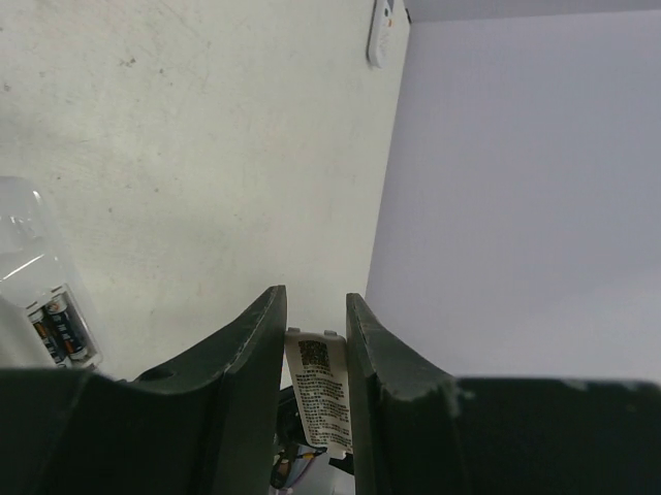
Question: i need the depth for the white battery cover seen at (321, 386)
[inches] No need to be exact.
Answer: 6 inches

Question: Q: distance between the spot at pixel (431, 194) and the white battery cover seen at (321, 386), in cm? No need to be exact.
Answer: 73 centimetres

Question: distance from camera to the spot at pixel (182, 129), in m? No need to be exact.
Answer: 0.30 metres

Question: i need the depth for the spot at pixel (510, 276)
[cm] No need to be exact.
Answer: 76 centimetres

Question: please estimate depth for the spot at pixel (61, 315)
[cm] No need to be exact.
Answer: 21 centimetres

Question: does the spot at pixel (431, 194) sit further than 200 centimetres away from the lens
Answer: no

